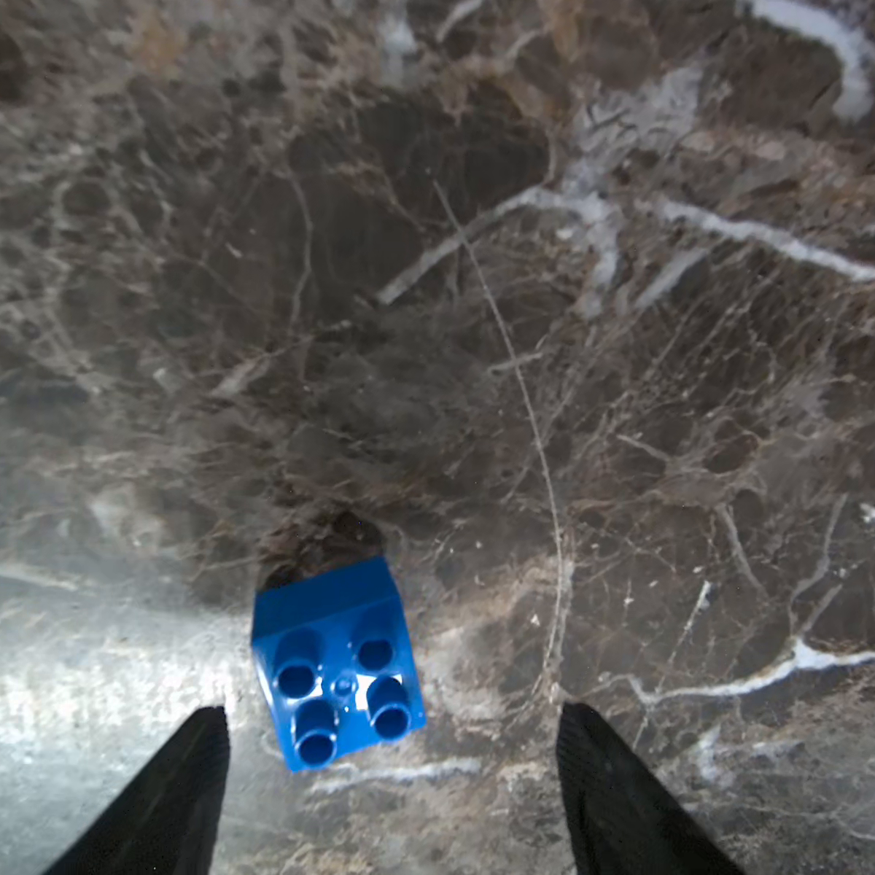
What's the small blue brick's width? about 3.1 centimeters
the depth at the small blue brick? about 10.1 centimeters
